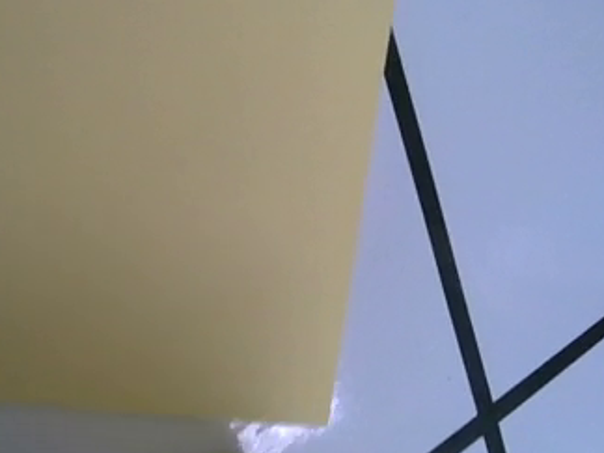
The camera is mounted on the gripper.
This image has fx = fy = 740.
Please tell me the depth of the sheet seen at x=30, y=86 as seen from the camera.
About 8.0 centimeters.
